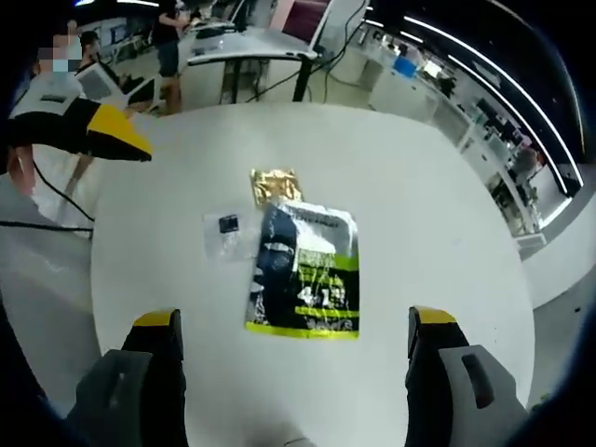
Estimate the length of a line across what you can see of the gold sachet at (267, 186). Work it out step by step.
True span ≈ 6.6 cm
Endpoints: (251, 188), (298, 183)
Span in pixels = √((298 − 251)² + (188 − 183)²) = 47 px
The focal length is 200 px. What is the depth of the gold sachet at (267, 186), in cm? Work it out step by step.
Distance = focal length × true span ÷ span in pixels = 200 × 6.6 ÷ 47 = 28.1 cm
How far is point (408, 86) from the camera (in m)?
1.623
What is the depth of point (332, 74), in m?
2.596
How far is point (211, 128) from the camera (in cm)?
30.3
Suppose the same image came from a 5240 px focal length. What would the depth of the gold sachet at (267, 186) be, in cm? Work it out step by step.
Distance = focal length × true span ÷ span in pixels = 5240 × 6.6 ÷ 47 = 735.8 cm
